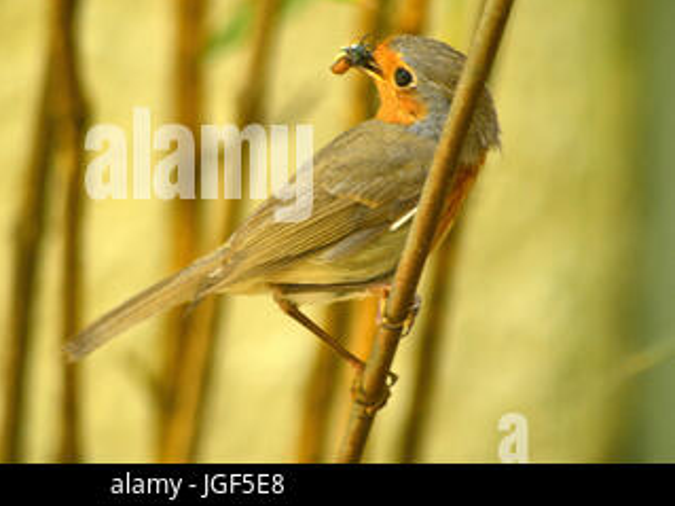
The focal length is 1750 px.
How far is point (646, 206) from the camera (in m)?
0.734
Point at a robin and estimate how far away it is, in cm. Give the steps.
Location: (341, 200)
Edge pixels: (70, 356), (485, 89)
Apparent span = √((485 - 70)² + (356 - 89)²) = 493 px
True span ≈ 14.0 cm
Depth = focal length × true span / apparent span = 1750 × 14.0 / 493 = 49.7 cm
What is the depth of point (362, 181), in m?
0.496
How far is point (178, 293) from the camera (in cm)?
51.4
